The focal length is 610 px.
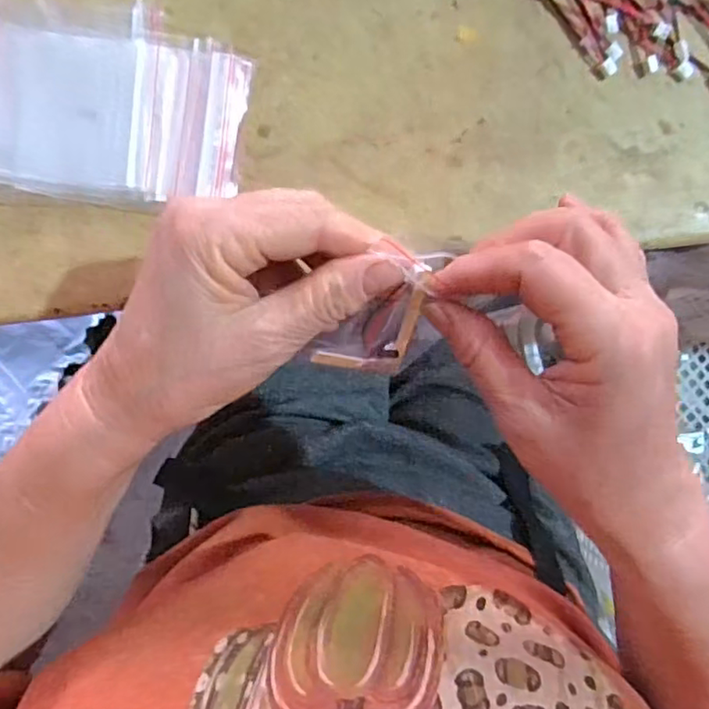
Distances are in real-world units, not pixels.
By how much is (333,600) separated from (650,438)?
16.1 centimetres

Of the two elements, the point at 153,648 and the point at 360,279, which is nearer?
the point at 360,279

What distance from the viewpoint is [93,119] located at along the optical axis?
0.30 metres

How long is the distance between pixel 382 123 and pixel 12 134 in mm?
179

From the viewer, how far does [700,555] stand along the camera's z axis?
22.7cm

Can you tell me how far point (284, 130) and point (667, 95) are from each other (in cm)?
19.9

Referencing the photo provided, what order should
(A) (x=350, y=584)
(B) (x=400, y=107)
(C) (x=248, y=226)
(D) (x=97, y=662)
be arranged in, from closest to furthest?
1. (C) (x=248, y=226)
2. (D) (x=97, y=662)
3. (A) (x=350, y=584)
4. (B) (x=400, y=107)

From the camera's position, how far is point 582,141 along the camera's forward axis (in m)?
0.32

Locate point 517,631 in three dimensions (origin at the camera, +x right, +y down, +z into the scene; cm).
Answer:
(7.9, 13.4, 28.6)

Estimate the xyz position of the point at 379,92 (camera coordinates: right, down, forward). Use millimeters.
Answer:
(13, -132, 319)

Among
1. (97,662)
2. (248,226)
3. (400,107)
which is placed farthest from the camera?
(400,107)

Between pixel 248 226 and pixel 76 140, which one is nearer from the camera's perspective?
pixel 248 226

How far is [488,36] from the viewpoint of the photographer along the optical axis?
1.054 ft

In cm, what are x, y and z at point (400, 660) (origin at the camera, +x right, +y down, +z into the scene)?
(2.0, 13.2, 25.5)

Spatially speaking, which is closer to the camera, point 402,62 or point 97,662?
point 97,662

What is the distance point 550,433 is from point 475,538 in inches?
7.39

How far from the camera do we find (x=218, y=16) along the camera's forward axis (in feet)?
1.03

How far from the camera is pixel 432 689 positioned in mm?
244

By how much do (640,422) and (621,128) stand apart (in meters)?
0.19

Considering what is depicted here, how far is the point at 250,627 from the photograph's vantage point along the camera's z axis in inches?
10.38

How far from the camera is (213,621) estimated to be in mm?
267

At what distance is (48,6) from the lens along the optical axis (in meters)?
0.30

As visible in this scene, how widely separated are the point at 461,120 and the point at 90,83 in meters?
0.18
